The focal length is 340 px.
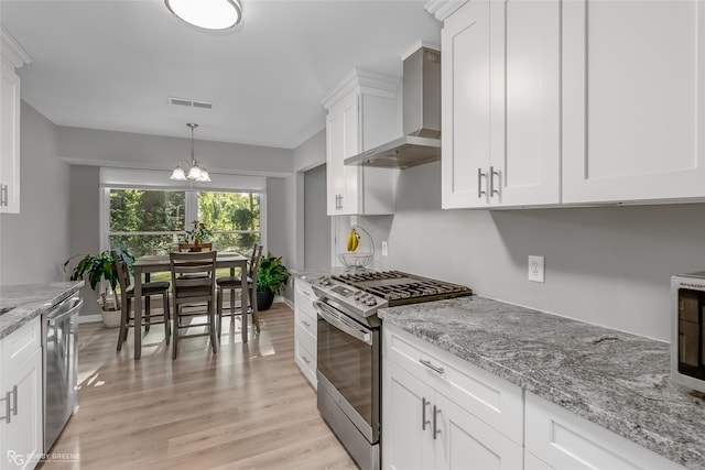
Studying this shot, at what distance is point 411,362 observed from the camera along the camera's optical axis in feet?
4.91

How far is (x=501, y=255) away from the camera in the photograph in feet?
6.00

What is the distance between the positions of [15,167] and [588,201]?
318cm

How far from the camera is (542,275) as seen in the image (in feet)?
5.30

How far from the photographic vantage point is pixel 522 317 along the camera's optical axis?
1533mm

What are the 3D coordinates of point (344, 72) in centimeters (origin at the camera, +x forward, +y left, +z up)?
(259, 6, 125)

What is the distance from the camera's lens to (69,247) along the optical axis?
438 cm

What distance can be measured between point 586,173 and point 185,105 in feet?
10.9

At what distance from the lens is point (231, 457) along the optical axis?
1.96 m

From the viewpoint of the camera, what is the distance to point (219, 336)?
3.93m

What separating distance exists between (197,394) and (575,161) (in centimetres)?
291

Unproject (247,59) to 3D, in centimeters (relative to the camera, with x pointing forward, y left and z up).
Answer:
(238, 74, 123)

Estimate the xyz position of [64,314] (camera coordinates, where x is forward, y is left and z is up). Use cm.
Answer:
(205, 174, -48)

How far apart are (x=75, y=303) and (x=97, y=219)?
2841 mm

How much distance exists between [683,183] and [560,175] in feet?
1.13

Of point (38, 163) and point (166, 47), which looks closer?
point (166, 47)

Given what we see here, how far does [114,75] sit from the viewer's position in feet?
8.55

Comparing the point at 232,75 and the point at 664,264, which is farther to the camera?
the point at 232,75

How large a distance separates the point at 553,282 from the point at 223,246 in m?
4.80

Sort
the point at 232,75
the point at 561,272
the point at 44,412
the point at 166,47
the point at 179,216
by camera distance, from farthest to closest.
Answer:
1. the point at 179,216
2. the point at 232,75
3. the point at 166,47
4. the point at 44,412
5. the point at 561,272

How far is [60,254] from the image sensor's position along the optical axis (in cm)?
404

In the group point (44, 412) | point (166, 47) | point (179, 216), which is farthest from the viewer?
point (179, 216)

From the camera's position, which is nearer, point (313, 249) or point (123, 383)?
point (123, 383)
